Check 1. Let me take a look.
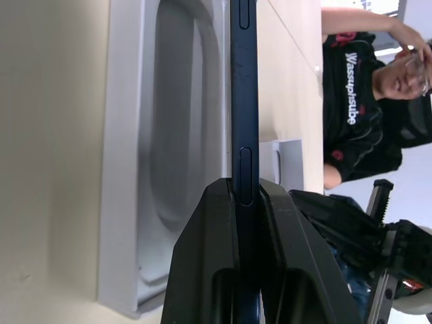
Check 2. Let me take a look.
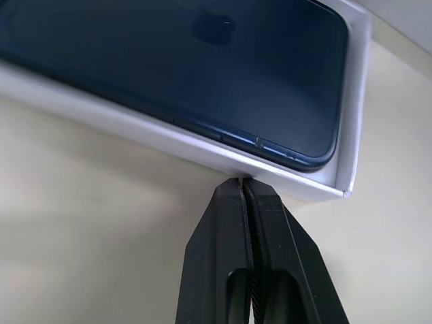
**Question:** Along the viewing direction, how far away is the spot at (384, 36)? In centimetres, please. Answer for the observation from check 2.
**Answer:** 15.8

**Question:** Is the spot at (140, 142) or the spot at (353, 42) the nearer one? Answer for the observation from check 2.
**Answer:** spot at (140, 142)

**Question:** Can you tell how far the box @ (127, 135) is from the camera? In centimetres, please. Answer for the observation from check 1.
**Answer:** 10.3

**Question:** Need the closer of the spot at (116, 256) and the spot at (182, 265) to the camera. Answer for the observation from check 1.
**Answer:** spot at (182, 265)

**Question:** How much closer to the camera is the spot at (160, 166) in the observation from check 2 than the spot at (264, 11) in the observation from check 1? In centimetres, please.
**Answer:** 16.1

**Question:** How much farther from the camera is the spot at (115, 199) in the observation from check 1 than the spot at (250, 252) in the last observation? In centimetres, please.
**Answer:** 4.2

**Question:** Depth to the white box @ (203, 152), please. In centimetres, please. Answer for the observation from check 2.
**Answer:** 8.8

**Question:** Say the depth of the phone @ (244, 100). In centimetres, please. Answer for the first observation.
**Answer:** 7.8

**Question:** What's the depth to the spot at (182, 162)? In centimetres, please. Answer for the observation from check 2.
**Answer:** 9.3

